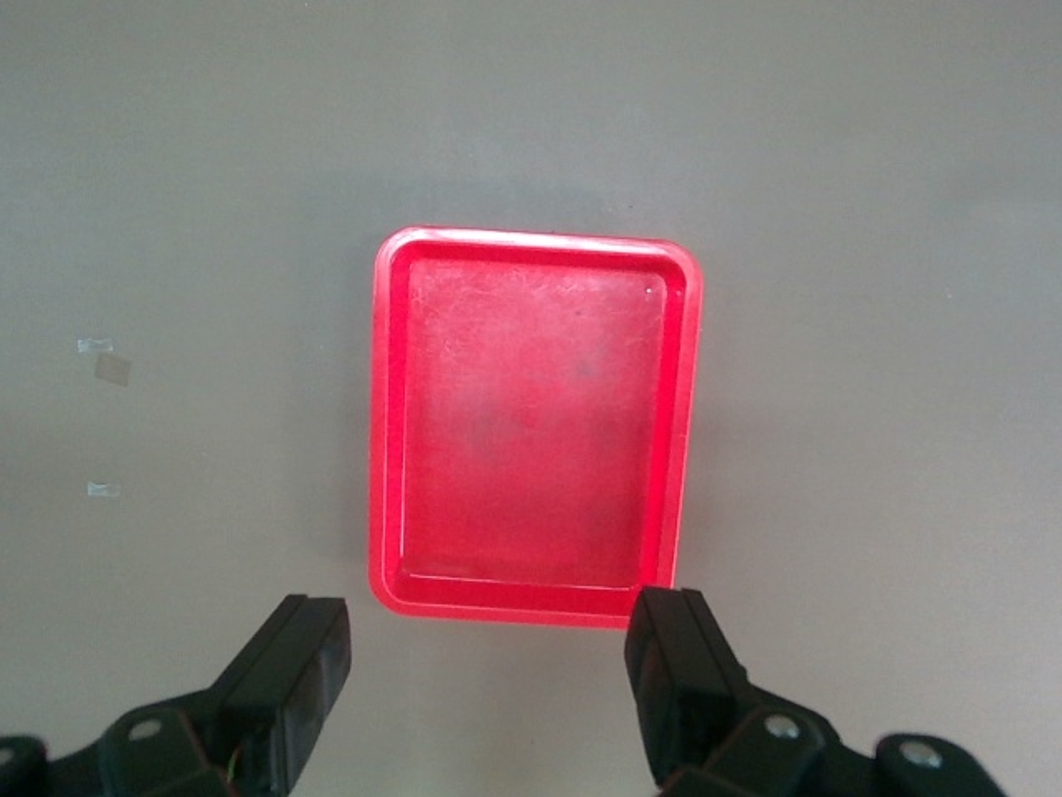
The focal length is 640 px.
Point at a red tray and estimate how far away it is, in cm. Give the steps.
Location: (536, 356)
Edges: (518, 622), (541, 234)
Size in pixels = √((541 − 518)² + (622 − 234)²) = 389 px
True size ≈ 33.4 cm
Distance = focal length × true size / size in pixels = 640 × 33.4 / 389 = 55.0 cm
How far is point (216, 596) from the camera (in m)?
0.598
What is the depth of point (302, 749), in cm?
14.5
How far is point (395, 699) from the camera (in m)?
0.611
